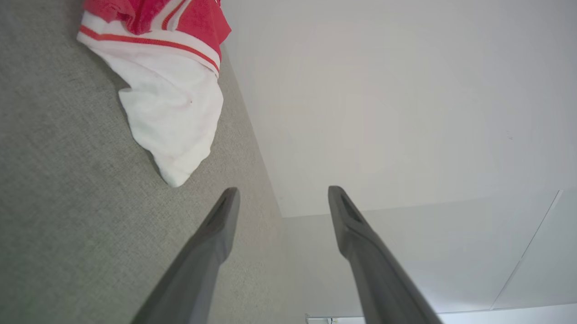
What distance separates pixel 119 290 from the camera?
137 millimetres

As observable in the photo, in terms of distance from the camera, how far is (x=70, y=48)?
0.398 feet

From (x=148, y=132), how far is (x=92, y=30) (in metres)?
0.07

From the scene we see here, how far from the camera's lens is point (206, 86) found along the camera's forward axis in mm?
217

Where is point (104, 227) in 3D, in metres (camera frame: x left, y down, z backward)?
(0.111, 0.040, -0.132)

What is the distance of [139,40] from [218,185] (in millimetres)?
151

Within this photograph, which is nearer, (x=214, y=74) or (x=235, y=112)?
(x=214, y=74)

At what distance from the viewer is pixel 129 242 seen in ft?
0.48

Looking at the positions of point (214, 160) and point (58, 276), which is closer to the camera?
point (58, 276)

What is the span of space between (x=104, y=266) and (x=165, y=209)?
0.05m

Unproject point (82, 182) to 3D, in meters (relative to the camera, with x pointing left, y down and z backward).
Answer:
(0.117, 0.011, -0.123)

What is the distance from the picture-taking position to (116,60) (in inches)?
5.17

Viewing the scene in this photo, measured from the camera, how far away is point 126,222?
0.474 feet

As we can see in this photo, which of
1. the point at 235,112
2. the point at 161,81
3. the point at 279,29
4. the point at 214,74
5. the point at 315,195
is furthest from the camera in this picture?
the point at 315,195

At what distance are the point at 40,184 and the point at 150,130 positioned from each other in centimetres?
6.9

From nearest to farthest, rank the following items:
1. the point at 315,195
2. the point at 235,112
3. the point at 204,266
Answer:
the point at 204,266 → the point at 235,112 → the point at 315,195

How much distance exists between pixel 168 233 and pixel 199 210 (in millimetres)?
39

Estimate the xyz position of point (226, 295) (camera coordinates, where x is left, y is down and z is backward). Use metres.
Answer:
(0.067, 0.144, -0.242)

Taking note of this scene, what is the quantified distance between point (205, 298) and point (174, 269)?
1.3 cm

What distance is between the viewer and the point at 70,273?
4.49 inches

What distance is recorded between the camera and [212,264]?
0.238ft

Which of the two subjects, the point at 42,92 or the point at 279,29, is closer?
the point at 42,92

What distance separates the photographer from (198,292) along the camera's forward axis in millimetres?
62
